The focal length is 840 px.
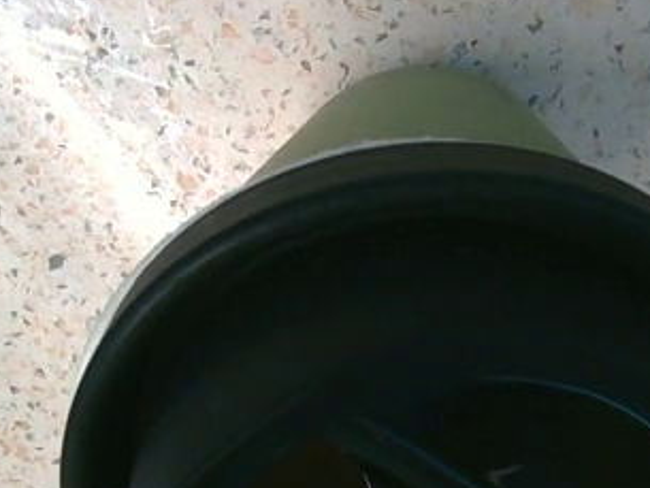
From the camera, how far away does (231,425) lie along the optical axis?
74 mm

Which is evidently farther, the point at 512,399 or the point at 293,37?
the point at 293,37

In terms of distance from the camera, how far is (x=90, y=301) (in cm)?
22.3

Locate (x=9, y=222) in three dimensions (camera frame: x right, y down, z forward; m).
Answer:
(-0.076, -0.005, 0.217)

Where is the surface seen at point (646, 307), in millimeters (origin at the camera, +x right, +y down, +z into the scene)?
(32, 6, 80)

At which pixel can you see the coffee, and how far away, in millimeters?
[440, 354], 71 millimeters

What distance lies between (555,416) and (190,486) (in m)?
0.03

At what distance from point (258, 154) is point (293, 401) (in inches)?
5.38

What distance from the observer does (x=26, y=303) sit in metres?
0.23

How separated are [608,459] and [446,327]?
24mm

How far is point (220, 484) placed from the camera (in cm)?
7.5

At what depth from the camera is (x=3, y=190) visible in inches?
8.41

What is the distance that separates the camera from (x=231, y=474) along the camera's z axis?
74mm

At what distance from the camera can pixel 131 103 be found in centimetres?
20.2

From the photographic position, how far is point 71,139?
0.679ft

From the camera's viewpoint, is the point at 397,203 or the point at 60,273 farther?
the point at 60,273

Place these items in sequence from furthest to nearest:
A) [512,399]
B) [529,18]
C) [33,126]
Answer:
[33,126], [529,18], [512,399]

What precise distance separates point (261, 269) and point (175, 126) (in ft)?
0.41
